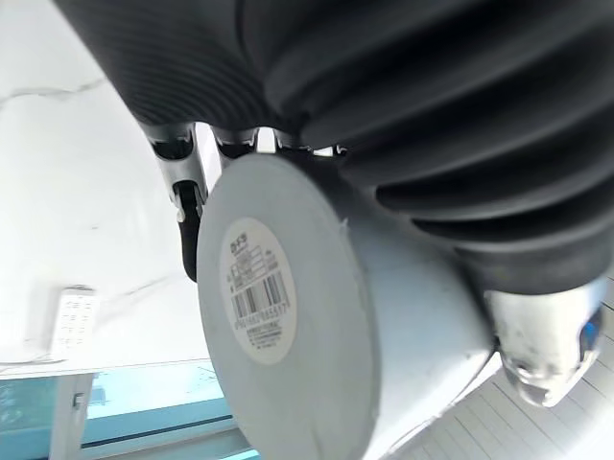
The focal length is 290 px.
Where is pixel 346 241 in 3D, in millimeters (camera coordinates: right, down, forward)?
(7, 1, 65)

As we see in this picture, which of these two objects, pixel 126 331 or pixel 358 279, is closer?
pixel 358 279

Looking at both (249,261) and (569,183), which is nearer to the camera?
(569,183)

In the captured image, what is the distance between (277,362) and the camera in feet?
0.306

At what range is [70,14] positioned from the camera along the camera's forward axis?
0.061 metres

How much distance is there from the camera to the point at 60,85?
1.287 ft

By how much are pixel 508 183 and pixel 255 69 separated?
56 millimetres

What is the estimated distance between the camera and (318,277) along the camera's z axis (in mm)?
75

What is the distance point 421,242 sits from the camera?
0.072 meters

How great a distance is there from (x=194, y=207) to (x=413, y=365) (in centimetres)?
12.0

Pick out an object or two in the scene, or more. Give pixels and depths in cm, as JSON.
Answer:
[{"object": "barcode label", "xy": [256, 302], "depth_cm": 9.9}]

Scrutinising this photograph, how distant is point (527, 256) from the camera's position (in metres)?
0.060

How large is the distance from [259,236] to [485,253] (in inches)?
2.50

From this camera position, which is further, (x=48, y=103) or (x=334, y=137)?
(x=48, y=103)

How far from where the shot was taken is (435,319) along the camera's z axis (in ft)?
0.241

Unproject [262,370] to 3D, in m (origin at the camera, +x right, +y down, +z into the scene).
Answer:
(-0.018, 0.045, 0.100)

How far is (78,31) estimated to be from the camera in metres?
0.067

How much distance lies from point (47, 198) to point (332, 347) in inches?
22.73
